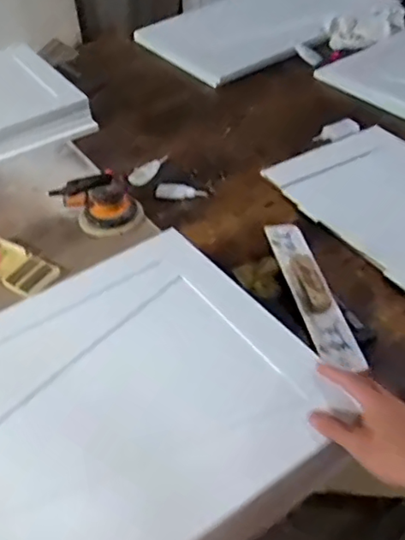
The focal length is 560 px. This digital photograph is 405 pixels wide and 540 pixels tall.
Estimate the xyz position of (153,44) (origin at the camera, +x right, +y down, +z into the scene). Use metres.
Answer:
(-0.147, -0.686, 1.664)

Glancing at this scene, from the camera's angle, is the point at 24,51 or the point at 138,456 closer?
the point at 138,456

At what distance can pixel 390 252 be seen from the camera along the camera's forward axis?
3.546ft

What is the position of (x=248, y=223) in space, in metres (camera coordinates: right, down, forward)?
(0.084, -0.088, 1.062)

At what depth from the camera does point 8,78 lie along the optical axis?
4.464 feet

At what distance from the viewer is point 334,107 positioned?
1.22 meters

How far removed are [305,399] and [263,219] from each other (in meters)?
0.46

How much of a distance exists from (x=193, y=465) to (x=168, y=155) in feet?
2.37

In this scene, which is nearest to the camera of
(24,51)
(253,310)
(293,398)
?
(293,398)

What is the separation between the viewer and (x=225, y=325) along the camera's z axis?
0.73m

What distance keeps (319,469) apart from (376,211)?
60.2 cm

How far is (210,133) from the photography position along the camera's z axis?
4.009 ft

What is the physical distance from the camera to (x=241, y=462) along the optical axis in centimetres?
68.0

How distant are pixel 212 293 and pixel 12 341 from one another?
278mm

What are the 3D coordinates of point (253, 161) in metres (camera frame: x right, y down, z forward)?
(0.103, -0.227, 1.178)

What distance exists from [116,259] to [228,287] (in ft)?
0.55

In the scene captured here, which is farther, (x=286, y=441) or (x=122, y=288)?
(x=122, y=288)

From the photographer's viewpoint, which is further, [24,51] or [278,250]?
[24,51]

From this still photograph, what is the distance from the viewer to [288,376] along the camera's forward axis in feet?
2.24

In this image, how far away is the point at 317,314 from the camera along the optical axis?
81.1 cm

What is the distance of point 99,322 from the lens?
0.77 meters

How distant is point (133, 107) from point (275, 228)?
20.93 inches

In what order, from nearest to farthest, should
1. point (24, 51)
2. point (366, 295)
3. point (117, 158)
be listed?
point (366, 295), point (117, 158), point (24, 51)
